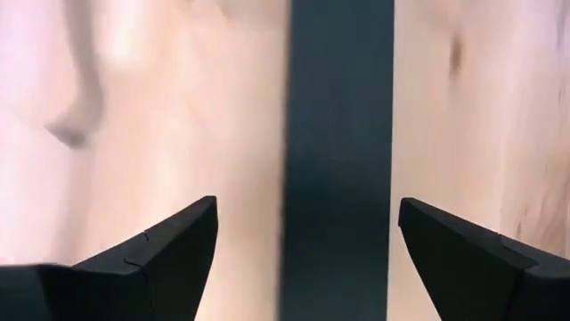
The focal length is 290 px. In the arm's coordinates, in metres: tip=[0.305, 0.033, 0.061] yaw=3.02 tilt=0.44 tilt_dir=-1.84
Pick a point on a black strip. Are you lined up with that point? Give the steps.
Black strip: pixel (339, 112)
Spot straight below the gripper: (297, 205)
Offset right in the image: about 0.026 m
Offset up in the image: about 0.056 m
Image right, in the arm's axes = (cos(yaw), sin(yaw)) = (cos(3.02), sin(3.02)) = (-0.993, 0.121)
Image up, in the arm's axes = (-sin(yaw), cos(yaw)) = (-0.121, -0.993)
Move = offset right * image right + offset up * image up = 0.026 * (-0.993, 0.121) + 0.056 * (-0.121, -0.993) = (-0.033, -0.052) m
Target = tip + move = (0.305, 0.033) + (-0.033, -0.052) = (0.272, -0.019) m
Length of the move = sqrt((-0.033)^2 + (-0.052)^2) = 0.062 m
Lined up (within 0.02 m)? 0.062 >= 0.02, so no
